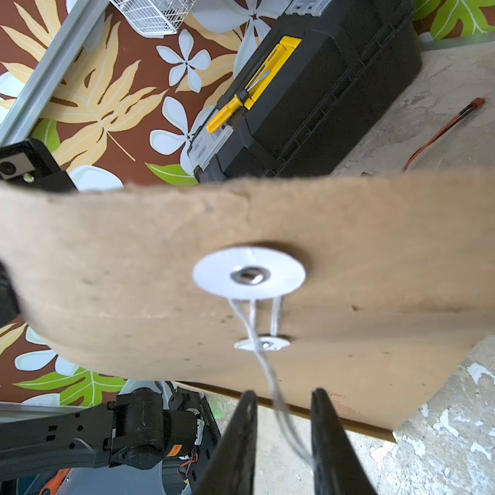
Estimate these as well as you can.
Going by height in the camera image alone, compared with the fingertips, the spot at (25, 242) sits higher.
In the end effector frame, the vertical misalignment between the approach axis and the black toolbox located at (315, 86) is 10.3 centimeters up.
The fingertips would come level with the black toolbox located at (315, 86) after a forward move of 40.7 centimeters.
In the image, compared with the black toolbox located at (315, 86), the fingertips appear lower.
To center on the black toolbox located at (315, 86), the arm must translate right.
